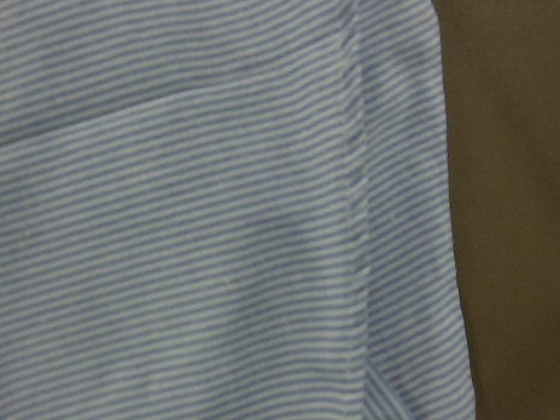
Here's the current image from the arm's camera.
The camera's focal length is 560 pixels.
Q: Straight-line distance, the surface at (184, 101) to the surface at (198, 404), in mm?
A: 78
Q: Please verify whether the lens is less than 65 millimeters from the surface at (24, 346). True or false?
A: False.
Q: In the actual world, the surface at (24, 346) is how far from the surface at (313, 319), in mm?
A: 76
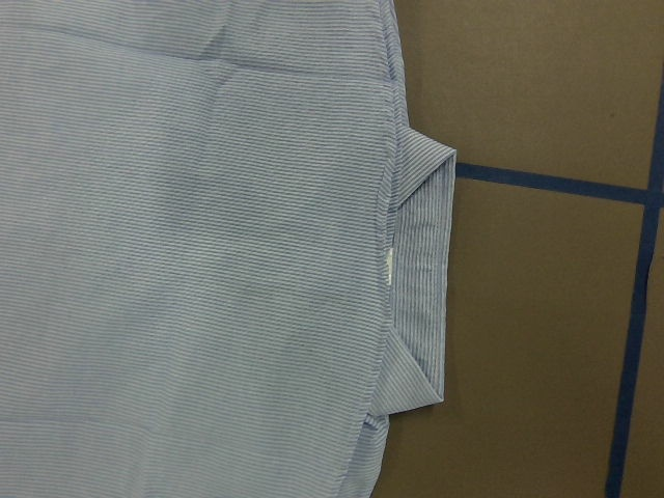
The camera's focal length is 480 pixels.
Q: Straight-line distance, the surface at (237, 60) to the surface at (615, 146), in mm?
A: 263
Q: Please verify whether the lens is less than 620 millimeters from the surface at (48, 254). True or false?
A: True.
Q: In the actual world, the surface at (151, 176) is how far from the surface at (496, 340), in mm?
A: 258
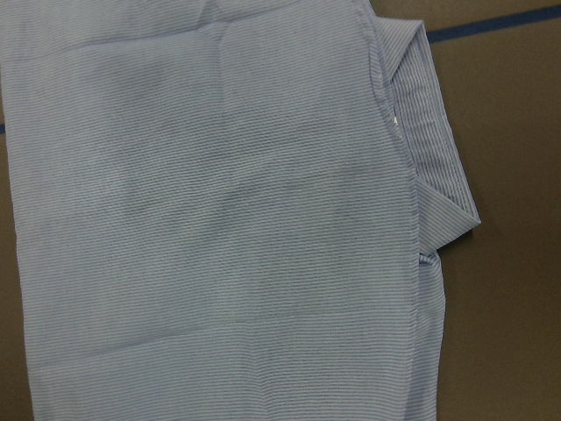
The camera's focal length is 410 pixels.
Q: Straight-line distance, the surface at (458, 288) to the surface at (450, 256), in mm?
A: 24
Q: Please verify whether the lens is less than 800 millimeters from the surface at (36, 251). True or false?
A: True.
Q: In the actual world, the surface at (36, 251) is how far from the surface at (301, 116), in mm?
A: 265
